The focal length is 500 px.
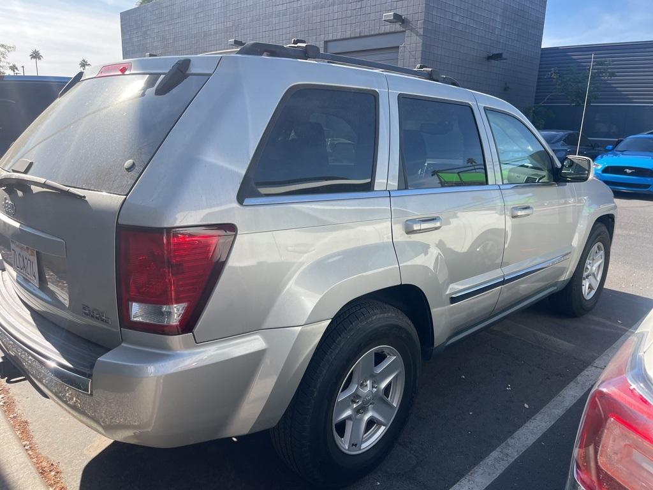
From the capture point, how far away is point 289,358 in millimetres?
2035

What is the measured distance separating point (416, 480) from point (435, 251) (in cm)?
118

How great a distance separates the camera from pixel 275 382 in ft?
6.61

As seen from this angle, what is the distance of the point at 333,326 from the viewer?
2.25 m

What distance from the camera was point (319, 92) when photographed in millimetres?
2297

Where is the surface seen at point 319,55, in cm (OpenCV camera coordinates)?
(-4, -95, 251)

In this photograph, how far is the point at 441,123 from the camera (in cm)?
303

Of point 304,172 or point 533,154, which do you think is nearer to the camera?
point 304,172

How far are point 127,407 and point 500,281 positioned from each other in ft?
7.97

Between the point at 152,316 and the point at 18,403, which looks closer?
the point at 152,316

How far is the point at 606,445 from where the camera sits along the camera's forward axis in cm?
137

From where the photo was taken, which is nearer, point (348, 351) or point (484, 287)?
point (348, 351)

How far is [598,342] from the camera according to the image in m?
4.19

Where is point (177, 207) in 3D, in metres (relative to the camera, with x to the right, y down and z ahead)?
(-0.52, -0.13, 1.76)

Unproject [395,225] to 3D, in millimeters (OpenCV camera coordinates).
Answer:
(339, -95, 2463)

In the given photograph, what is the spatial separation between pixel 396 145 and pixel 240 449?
1830 mm

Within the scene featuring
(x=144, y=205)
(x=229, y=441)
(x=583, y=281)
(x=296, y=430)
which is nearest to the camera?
(x=144, y=205)

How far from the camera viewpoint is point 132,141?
200 cm

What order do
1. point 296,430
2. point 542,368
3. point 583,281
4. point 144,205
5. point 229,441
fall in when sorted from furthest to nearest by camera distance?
point 583,281 → point 542,368 → point 229,441 → point 296,430 → point 144,205

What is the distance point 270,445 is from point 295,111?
5.89 ft

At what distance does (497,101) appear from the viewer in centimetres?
360

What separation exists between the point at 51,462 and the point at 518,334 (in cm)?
354

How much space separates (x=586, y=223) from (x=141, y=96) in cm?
374
